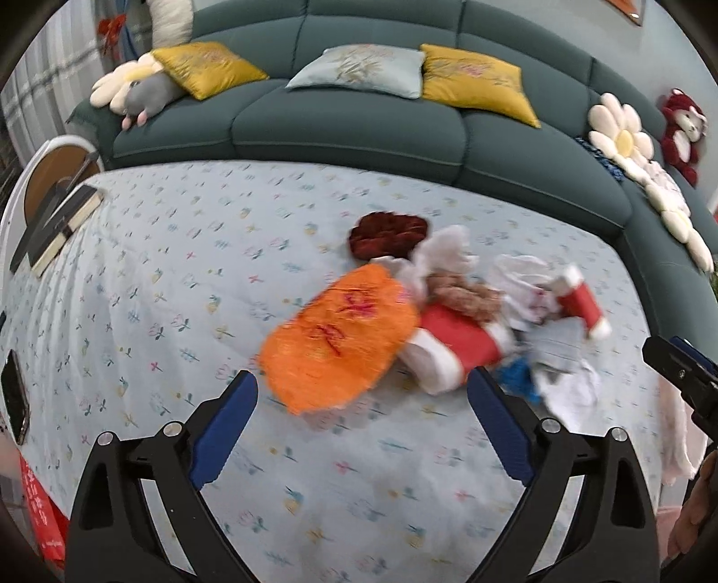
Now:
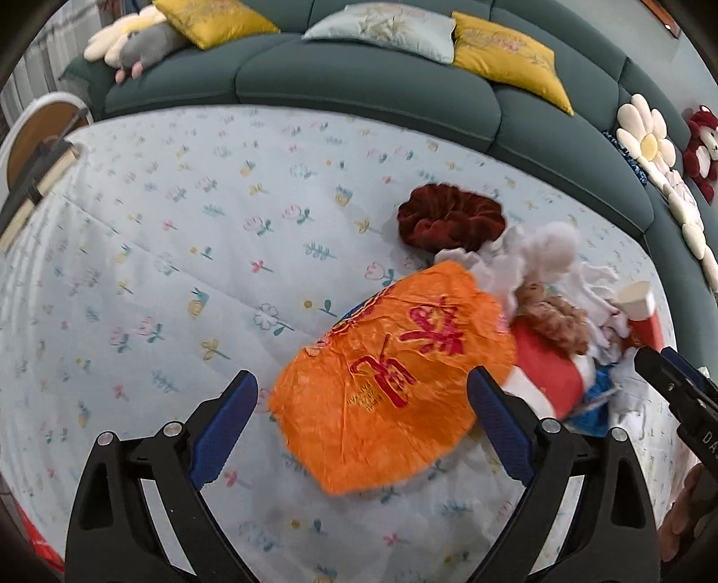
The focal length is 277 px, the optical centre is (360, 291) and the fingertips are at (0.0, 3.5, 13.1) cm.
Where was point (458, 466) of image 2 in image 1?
[395, 411]
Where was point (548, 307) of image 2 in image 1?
[455, 288]
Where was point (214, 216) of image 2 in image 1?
[222, 248]
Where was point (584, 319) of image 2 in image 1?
[499, 297]
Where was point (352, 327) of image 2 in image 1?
[309, 309]
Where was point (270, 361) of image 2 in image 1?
[260, 337]
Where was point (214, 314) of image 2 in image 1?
[225, 310]
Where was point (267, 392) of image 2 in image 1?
[258, 356]
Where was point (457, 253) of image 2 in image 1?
[384, 259]
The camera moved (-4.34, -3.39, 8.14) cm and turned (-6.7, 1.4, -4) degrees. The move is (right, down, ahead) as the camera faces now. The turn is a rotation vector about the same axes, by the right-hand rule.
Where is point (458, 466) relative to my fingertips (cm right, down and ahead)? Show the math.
Same point in image 1: (395, 411)
Lens distortion: too large to triangulate
Depth ≈ 13.6 cm
Right of the camera ≈ 6.0 cm
Down from the camera ≈ 10.7 cm
From the fingertips = (right, down, depth) - fingertips = (6.0, 10.7, 13.6) - (0.0, 3.5, 13.1) = (6.0, 7.2, 0.5) cm
Between the fingers? no
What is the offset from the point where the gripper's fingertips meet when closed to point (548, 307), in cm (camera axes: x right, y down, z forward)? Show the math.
Same point in image 1: (455, 288)
Lens distortion: too large to triangulate
Depth ≈ 14.4 cm
Right of the camera ≈ 11.8 cm
Down from the camera ≈ 1.0 cm
From the fingertips = (right, down, depth) - fingertips = (11.8, 1.0, 14.4) - (0.0, 3.5, 13.1) = (11.8, -2.5, 1.3) cm
Between the fingers? no
